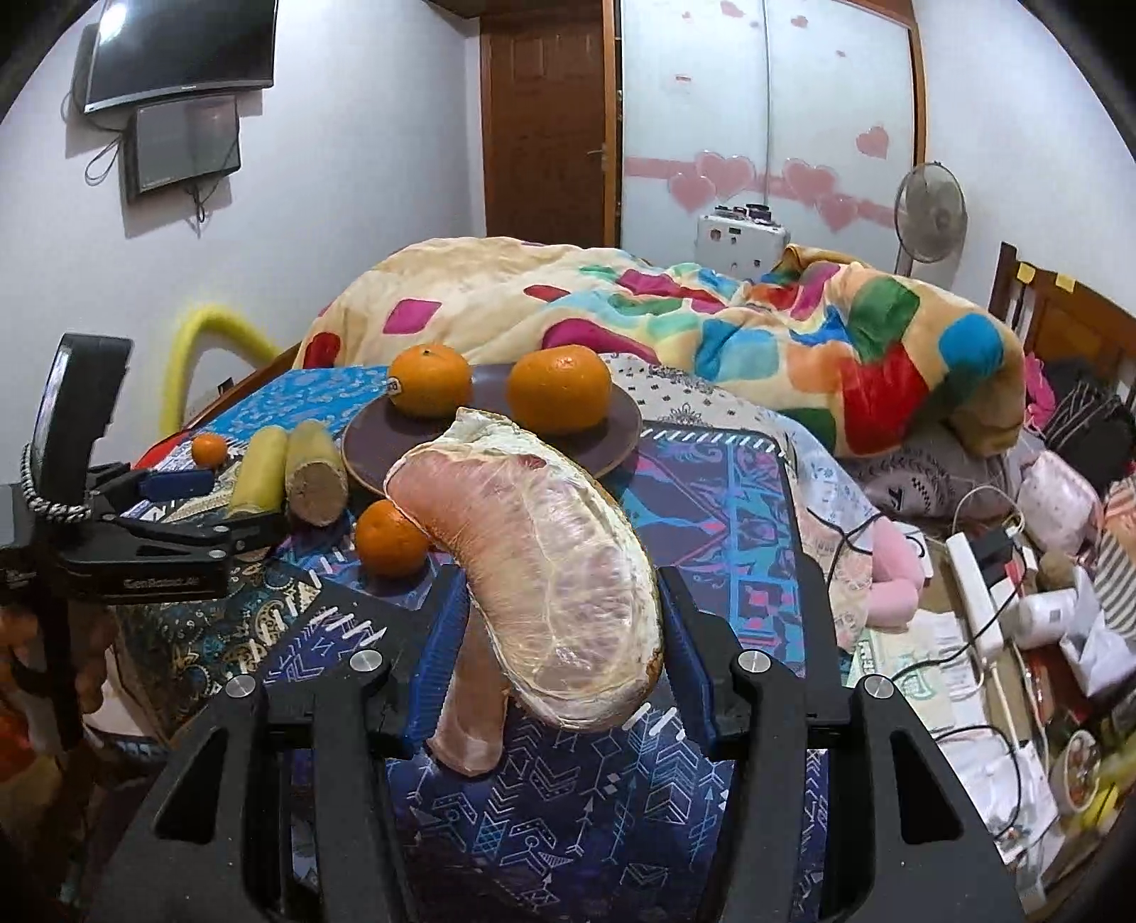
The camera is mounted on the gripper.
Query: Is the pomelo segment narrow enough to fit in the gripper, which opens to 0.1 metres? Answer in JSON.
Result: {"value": true}
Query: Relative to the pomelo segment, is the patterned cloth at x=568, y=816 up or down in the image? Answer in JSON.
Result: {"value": "down"}
